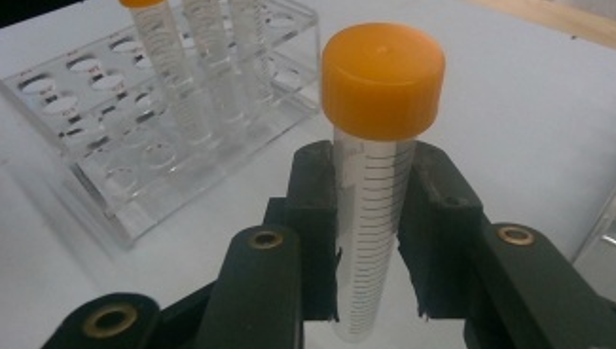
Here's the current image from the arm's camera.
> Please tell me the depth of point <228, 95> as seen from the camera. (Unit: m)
Around 0.232 meters
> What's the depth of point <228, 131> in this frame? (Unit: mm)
Around 246 millimeters
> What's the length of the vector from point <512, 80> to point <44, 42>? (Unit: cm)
Around 39.9 centimeters
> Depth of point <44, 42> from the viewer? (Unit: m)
Around 0.380 meters
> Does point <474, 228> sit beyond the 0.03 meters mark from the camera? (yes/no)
Yes
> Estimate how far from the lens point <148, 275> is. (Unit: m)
Around 0.216 meters
